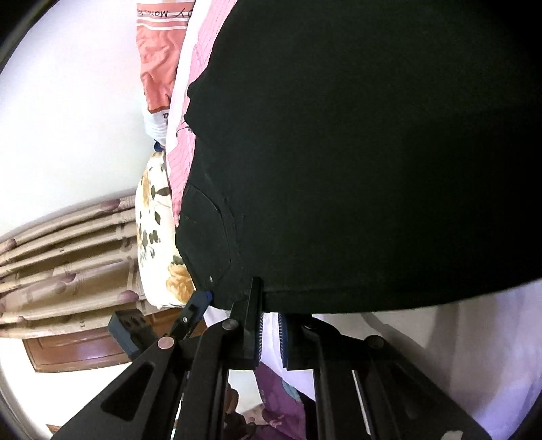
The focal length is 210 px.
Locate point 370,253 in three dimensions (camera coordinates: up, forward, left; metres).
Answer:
(-0.009, 0.076, -0.040)

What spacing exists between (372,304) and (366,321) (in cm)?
1.9

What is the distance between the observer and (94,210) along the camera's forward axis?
0.88 meters

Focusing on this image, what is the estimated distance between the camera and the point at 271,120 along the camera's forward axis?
103 millimetres

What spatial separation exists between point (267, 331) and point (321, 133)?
0.17 meters

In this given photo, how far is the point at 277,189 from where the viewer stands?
4.51 inches

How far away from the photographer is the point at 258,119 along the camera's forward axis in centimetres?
11.1

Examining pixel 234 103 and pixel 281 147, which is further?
pixel 234 103

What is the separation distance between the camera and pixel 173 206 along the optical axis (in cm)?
55.7

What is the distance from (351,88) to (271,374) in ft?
0.92

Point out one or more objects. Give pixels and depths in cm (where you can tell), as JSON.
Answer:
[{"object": "pants", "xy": [356, 152], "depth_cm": 7.2}, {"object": "wooden headboard", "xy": [78, 352]}]

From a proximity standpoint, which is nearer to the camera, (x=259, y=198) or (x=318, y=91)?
(x=318, y=91)

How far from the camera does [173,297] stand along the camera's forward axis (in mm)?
691

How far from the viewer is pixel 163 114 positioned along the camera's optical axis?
1.618ft

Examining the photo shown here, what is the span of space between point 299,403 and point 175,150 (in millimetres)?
596

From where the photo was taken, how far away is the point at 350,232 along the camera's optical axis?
0.08 meters

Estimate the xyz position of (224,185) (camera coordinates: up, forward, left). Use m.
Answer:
(0.039, 0.174, 0.039)

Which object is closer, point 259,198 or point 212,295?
point 259,198
